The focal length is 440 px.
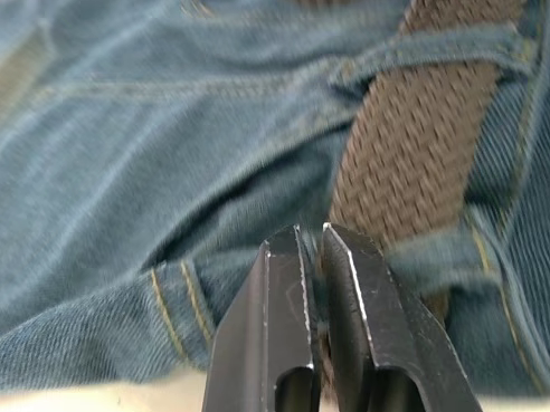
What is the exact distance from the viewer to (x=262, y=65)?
14.7 cm

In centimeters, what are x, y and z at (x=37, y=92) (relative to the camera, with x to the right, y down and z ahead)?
(-11.3, -5.4, 20.8)

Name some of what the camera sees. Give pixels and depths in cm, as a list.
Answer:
- braided belt (427, 126): 10.0 cm

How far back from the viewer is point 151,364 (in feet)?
0.359

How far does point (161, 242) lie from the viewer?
0.406ft

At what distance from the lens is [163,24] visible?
7.33 inches

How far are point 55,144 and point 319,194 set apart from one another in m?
0.127

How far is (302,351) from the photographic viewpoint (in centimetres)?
6.1

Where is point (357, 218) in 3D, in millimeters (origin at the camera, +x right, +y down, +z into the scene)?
(18, 3, 95)

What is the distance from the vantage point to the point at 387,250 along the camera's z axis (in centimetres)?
8.9

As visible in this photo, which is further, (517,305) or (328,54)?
(328,54)

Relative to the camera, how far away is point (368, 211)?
0.311 ft

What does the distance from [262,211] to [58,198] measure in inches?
3.73

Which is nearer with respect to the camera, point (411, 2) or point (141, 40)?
point (411, 2)

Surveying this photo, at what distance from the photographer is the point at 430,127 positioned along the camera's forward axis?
10.0cm

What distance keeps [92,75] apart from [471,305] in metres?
0.179

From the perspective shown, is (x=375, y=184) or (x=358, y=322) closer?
(x=358, y=322)

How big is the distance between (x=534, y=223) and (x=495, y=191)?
0.011m
